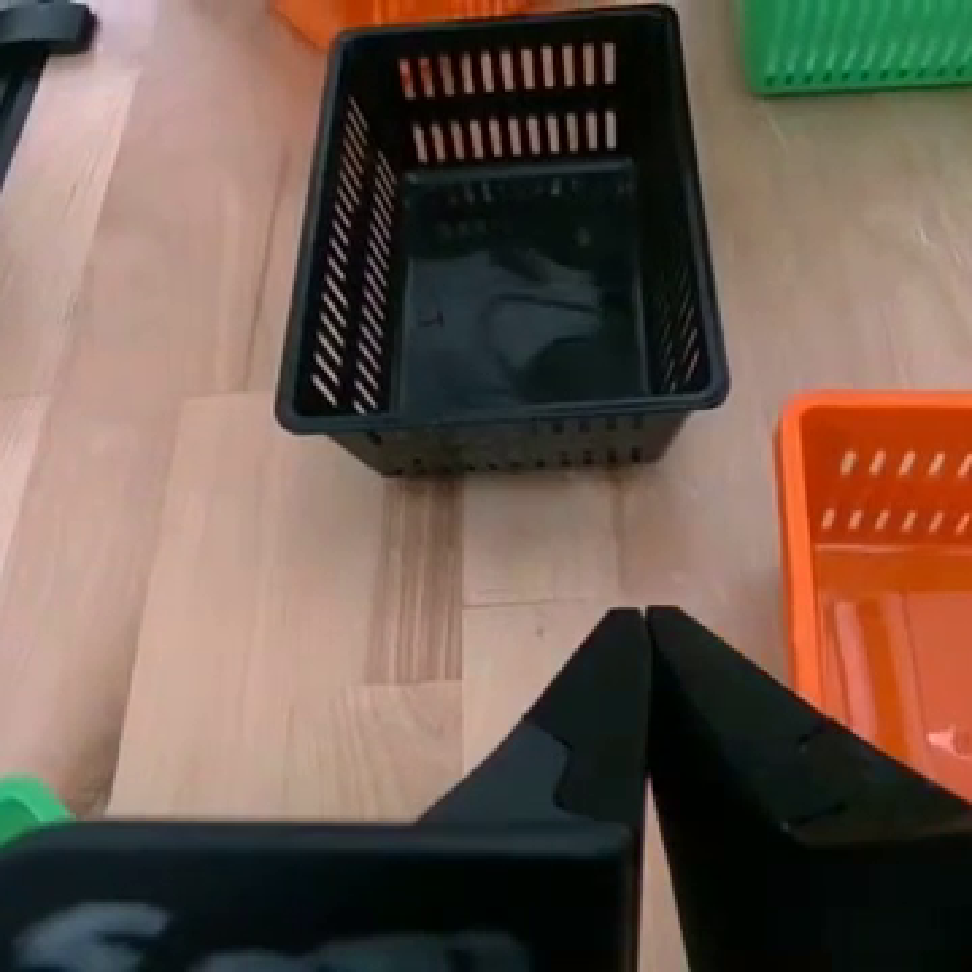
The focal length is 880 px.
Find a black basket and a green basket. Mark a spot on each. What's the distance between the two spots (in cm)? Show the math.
Black basket: at (506, 346), depth: about 28.1 cm
Green basket: at (824, 44), depth: about 30.4 cm
Difference across the image: about 15.5 cm
Depth difference = 30.4 - 28.1 = 2.3 cm
Total distance = sqrt(difference across the image^2 + depth difference^2) = sqrt(15.5^2 + 2.3^2) = 15.7 cm
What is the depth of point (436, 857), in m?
0.036
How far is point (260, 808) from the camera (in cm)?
22.3
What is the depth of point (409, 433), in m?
0.220
